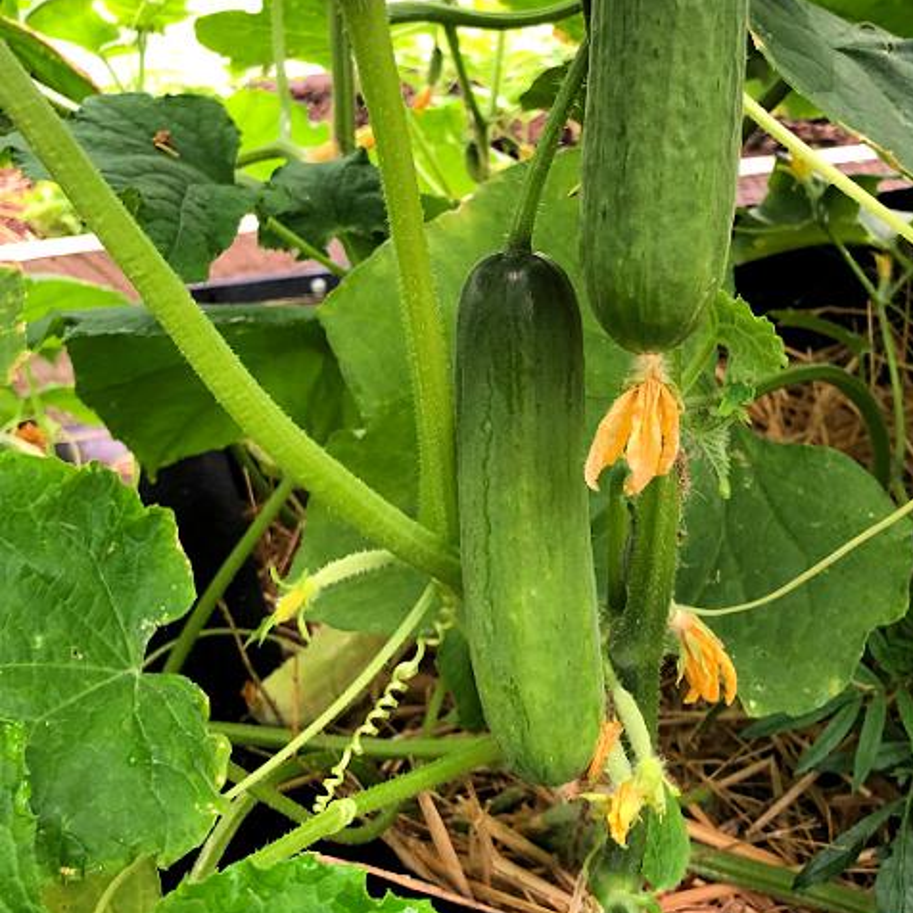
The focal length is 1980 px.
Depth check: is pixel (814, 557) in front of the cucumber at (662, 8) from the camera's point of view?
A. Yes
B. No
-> B
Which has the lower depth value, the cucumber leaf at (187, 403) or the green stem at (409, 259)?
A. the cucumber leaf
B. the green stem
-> B
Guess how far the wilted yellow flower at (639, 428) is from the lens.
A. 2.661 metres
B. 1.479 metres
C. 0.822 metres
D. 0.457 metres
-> D
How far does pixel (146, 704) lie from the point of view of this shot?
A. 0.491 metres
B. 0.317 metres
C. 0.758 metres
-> A
